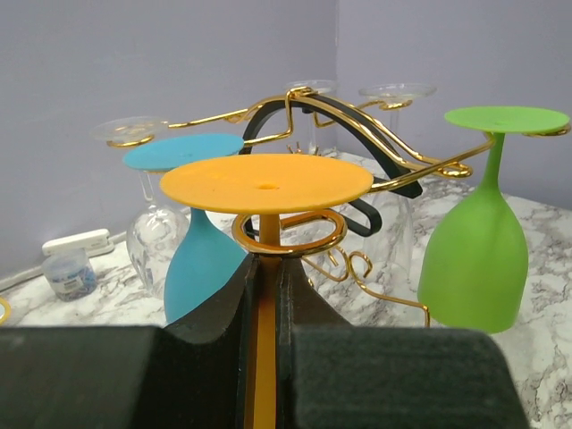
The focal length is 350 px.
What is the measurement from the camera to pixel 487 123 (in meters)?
0.235

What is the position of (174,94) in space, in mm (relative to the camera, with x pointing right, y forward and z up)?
(-219, 666, 239)

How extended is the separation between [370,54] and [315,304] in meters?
0.915

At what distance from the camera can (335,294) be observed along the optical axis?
0.493 metres

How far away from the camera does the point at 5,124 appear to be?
0.507 m

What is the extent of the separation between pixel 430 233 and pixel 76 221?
2.056 feet

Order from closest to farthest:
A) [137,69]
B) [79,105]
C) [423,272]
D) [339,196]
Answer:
[339,196] < [423,272] < [79,105] < [137,69]

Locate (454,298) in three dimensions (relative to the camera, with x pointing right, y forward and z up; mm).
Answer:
(137, 288, -66)

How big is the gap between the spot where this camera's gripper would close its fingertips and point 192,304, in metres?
0.112

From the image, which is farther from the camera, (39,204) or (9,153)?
(39,204)

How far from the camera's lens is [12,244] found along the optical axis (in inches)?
22.11

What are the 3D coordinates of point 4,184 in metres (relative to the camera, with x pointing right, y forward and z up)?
(-0.436, 0.529, 0.053)

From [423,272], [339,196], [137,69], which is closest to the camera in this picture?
[339,196]

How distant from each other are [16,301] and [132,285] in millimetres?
168

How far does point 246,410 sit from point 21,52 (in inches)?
24.70

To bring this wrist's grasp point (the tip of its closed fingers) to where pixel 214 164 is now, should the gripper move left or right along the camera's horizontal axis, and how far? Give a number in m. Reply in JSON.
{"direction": "left", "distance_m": 0.024}

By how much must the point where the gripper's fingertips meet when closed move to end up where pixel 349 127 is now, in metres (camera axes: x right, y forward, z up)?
(0.048, 0.086, 0.080)

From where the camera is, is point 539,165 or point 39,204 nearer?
point 39,204

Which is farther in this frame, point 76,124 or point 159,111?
point 159,111

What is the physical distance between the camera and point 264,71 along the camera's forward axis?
792 mm

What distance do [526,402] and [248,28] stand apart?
0.768 metres

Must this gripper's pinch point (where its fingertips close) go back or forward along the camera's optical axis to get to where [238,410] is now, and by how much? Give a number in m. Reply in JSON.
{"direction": "back", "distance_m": 0.084}

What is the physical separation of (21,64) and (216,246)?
1.589 ft

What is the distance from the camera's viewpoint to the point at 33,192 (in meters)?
0.559

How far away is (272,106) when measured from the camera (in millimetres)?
304

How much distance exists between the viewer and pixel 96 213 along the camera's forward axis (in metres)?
0.637

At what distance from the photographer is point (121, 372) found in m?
0.031
